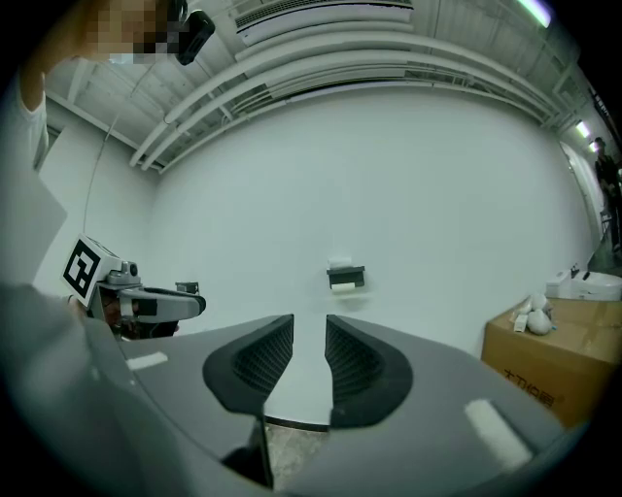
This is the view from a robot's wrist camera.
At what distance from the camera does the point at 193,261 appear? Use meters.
0.976 meters
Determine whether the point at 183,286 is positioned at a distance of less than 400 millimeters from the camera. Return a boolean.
False
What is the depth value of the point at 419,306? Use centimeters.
58.9 centimeters
